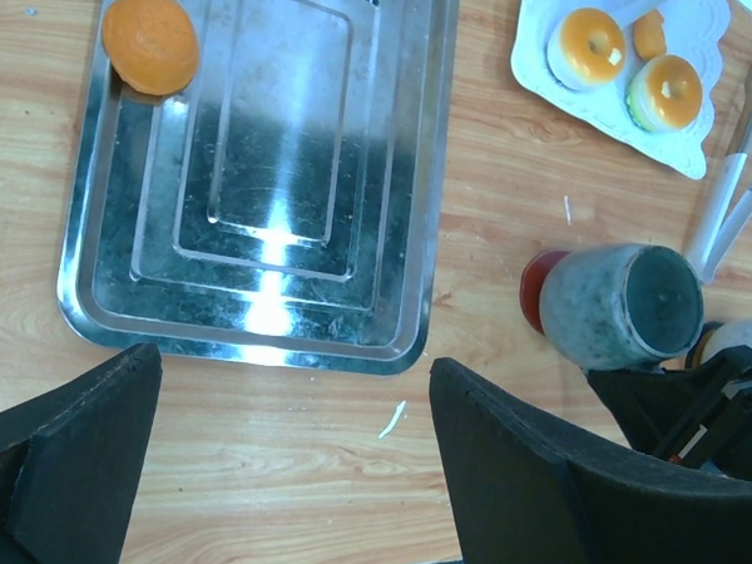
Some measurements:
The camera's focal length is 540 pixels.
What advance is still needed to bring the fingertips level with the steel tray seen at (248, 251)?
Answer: 18.0cm
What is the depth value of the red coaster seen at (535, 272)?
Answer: 45.1cm
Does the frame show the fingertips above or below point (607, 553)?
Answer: above
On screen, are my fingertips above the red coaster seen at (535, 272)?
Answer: no
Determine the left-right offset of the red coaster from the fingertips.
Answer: 19.7cm right
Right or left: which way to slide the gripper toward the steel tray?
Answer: left
